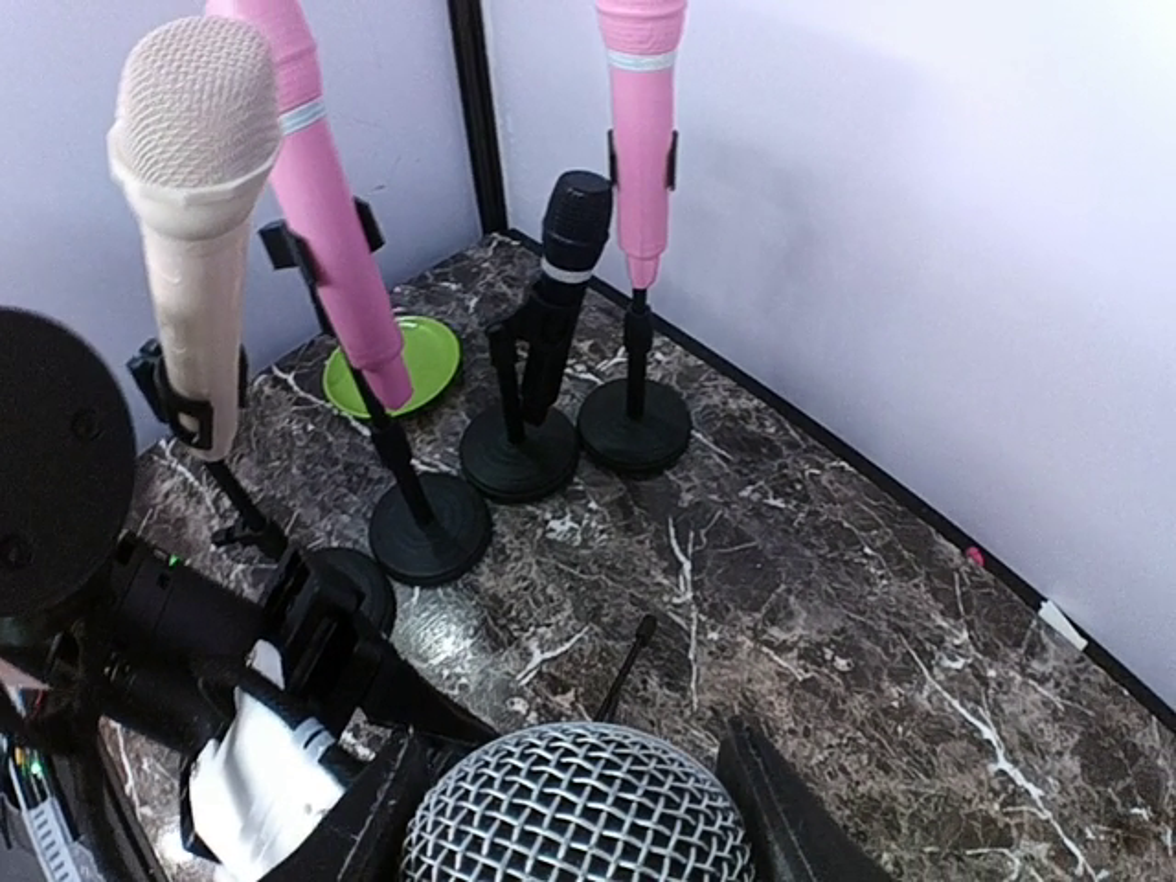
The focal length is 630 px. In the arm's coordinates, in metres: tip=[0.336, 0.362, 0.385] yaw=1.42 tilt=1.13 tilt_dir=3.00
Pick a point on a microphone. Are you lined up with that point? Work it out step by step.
Microphone: at (193, 138)
Spot straight below the gripper: (573, 762)
Error right in the image ≈ -0.090 m
Error up in the image ≈ 0.115 m
Image right, in the arm's axes = (cos(yaw), sin(yaw)) = (cos(1.42), sin(1.42)) = (0.150, 0.989)
Image up, in the arm's axes = (-sin(yaw), cos(yaw)) = (-0.989, 0.150)
Move = error right · image right + error up · image up = -0.090 · (0.150, 0.989) + 0.115 · (-0.989, 0.150) = (-0.127, -0.072) m
New position = tip + move = (0.336, 0.362) + (-0.127, -0.072) = (0.209, 0.290) m
Length of the move = √((-0.127)² + (-0.072)²) = 0.146 m
Lined up (within 0.02 m)? 0.146 ≥ 0.02, so no
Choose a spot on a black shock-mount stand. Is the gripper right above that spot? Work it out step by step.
Black shock-mount stand: at (430, 533)
Spot straight below the gripper: (573, 762)
Error right in the image ≈ -0.130 m
Error up in the image ≈ 0.252 m
Image right, in the arm's axes = (cos(yaw), sin(yaw)) = (cos(1.42), sin(1.42)) = (0.150, 0.989)
Image up, in the arm's axes = (-sin(yaw), cos(yaw)) = (-0.989, 0.150)
Move = error right · image right + error up · image up = -0.130 · (0.150, 0.989) + 0.252 · (-0.989, 0.150) = (-0.269, -0.091) m
New position = tip + move = (0.336, 0.362) + (-0.269, -0.091) = (0.067, 0.271) m
Length of the move = √((-0.269)² + (-0.091)²) = 0.284 m
Lined up (within 0.02 m)? 0.284 ≥ 0.02, so no
